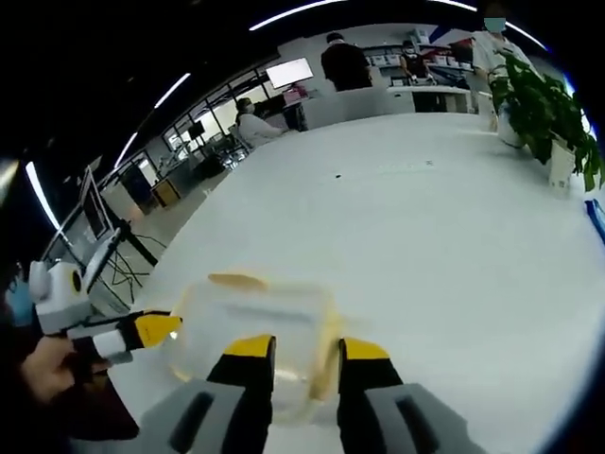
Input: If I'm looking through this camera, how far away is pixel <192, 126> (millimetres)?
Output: Approx. 3014 millimetres.
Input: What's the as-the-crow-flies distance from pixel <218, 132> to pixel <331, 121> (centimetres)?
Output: Approx. 472.2 centimetres.
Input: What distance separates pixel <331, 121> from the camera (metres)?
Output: Approx. 0.836 metres.
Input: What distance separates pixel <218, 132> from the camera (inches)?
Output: Approx. 168.8 inches.
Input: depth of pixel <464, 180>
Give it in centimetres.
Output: Approx. 26.0 centimetres.
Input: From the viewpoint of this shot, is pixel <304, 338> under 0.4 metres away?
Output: Yes.
